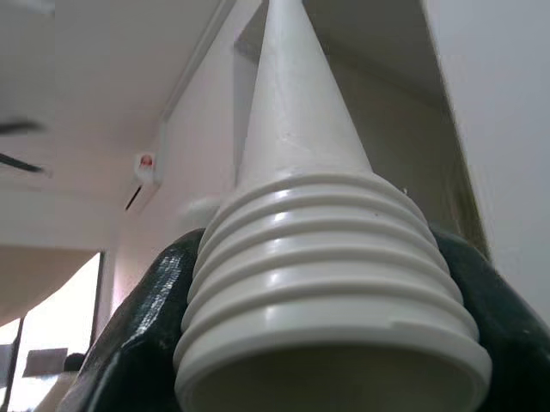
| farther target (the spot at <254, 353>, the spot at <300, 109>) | the spot at <300, 109> |
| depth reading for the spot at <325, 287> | 5.7 cm |
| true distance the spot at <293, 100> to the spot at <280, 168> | 2.3 cm |
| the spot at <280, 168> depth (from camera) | 6.2 cm |
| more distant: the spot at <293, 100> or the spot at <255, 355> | the spot at <293, 100> |
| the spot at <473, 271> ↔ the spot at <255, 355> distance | 4.3 cm |
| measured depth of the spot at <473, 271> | 6.5 cm |
